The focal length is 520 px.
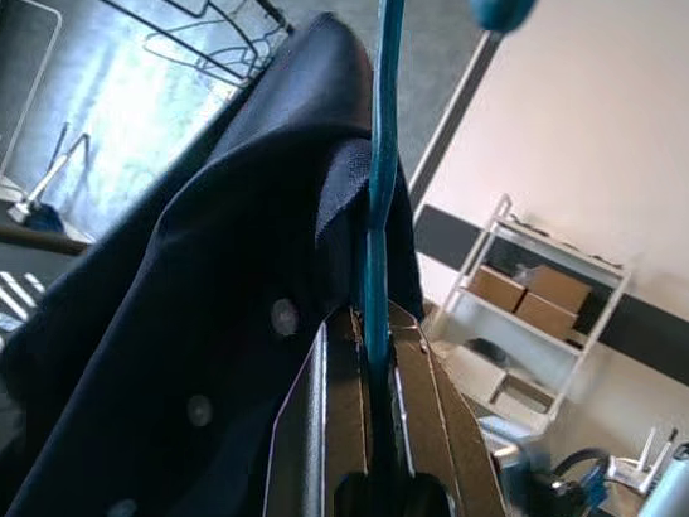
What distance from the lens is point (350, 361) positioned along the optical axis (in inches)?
3.10

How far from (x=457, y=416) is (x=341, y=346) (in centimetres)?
2.0

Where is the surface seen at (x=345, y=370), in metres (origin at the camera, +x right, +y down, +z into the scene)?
(0.000, 0.016, 0.077)

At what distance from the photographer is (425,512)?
65 millimetres

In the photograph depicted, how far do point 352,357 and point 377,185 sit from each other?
0.032 metres

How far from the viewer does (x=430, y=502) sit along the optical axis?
65 mm

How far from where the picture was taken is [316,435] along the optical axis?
67mm

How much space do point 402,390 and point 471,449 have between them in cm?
1.2

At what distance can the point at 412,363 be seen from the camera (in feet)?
0.263

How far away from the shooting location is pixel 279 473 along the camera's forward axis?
67mm

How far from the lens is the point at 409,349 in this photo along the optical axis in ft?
0.272

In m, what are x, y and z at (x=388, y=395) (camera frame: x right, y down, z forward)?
(0.007, 0.020, 0.078)

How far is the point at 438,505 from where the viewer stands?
2.51 inches
